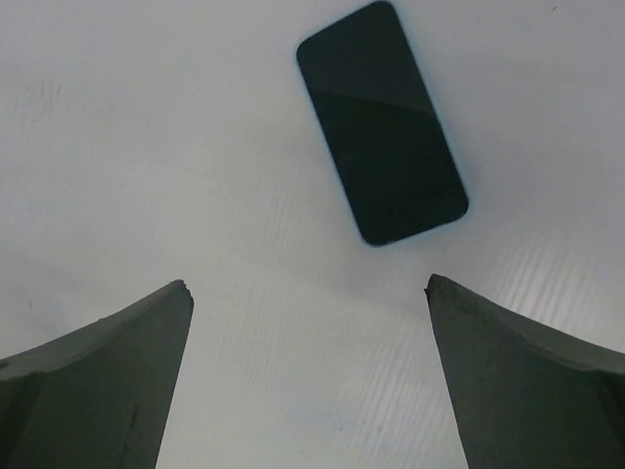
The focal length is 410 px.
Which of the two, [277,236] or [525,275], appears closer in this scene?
[525,275]

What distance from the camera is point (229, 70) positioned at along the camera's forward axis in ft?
0.991

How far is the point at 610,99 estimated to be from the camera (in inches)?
8.73

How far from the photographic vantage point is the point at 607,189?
0.737ft

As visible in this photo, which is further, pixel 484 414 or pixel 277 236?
pixel 277 236

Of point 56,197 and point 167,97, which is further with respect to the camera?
point 56,197

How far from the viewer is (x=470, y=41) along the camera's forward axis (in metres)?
0.244

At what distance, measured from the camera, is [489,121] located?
243mm

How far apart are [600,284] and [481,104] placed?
0.406 feet

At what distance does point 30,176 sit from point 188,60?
201 mm

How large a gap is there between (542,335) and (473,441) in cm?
3.9

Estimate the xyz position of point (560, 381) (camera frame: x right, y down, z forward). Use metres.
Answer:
(0.043, 0.025, 0.069)

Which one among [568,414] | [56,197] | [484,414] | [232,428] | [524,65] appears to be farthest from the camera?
[56,197]

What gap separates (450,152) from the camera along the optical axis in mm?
241

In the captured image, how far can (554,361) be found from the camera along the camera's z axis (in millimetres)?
72

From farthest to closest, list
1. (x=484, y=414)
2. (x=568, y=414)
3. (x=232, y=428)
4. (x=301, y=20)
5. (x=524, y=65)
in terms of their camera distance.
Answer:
(x=232, y=428), (x=301, y=20), (x=524, y=65), (x=484, y=414), (x=568, y=414)

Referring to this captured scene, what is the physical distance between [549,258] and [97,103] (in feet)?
1.203

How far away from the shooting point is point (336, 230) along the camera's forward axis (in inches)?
11.04

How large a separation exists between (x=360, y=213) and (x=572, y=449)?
20.2 cm

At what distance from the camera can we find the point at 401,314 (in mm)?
269

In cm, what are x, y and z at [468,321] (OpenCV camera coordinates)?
(4.2, 2.4, 11.0)

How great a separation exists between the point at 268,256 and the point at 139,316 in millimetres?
195

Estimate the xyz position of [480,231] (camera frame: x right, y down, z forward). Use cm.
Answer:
(10.3, -0.2, 24.9)
